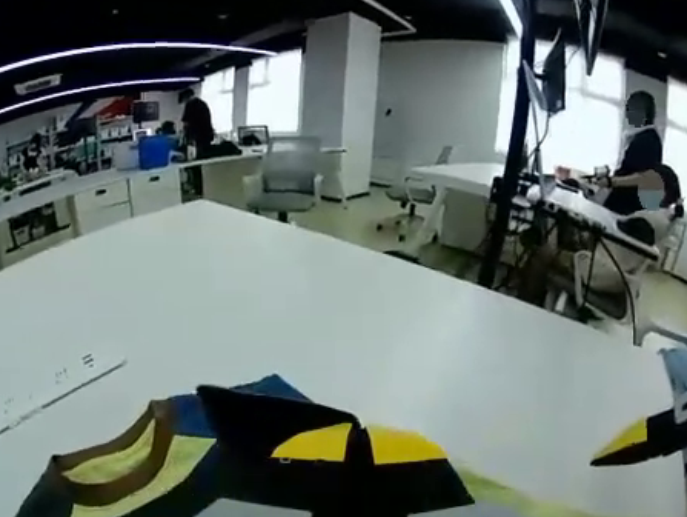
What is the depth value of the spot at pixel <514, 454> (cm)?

20.1 cm.

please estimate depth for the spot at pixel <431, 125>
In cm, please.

426.3 cm.

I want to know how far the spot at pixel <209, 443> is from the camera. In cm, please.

20.4 cm.

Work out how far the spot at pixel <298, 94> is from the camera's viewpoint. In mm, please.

4721 mm.

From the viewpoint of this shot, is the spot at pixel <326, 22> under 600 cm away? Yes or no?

Yes.

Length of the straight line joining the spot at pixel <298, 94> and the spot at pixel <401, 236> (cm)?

321.2 cm.

